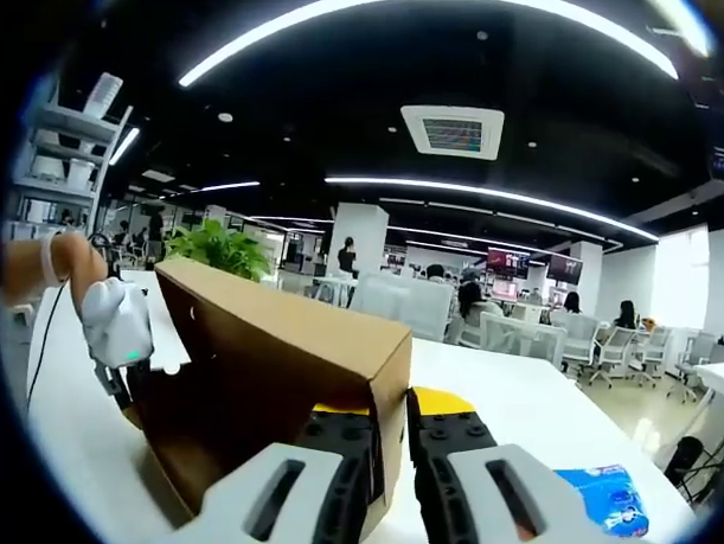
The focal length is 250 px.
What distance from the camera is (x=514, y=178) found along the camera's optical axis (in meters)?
2.77

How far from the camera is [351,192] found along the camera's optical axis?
4672 mm

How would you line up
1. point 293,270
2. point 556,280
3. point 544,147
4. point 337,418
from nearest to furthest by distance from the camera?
point 337,418
point 544,147
point 556,280
point 293,270

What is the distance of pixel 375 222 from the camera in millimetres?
4708

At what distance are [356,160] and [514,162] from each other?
223.6 cm

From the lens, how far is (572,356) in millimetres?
1806

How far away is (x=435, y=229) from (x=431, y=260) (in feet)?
1.99

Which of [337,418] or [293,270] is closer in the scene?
[337,418]

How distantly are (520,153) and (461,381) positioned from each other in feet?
9.22

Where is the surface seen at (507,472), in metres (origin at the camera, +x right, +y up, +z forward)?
(0.036, -0.052, 0.040)

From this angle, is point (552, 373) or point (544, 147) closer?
point (552, 373)

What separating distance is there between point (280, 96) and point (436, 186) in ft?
8.74

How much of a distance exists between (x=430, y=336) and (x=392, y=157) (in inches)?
112.60

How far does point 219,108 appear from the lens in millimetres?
2275

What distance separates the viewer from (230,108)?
2.31 m

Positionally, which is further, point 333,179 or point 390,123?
point 333,179

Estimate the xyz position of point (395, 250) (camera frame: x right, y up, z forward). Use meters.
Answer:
(0.642, 0.414, 4.801)

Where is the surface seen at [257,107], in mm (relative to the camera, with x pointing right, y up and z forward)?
(-1295, 1960, 2323)

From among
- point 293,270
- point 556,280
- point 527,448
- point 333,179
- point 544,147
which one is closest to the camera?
point 527,448

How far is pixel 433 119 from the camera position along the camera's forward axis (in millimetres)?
2035

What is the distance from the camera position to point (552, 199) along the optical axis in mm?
2876

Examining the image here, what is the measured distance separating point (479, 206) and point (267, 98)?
3979 mm

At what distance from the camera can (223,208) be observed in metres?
5.25
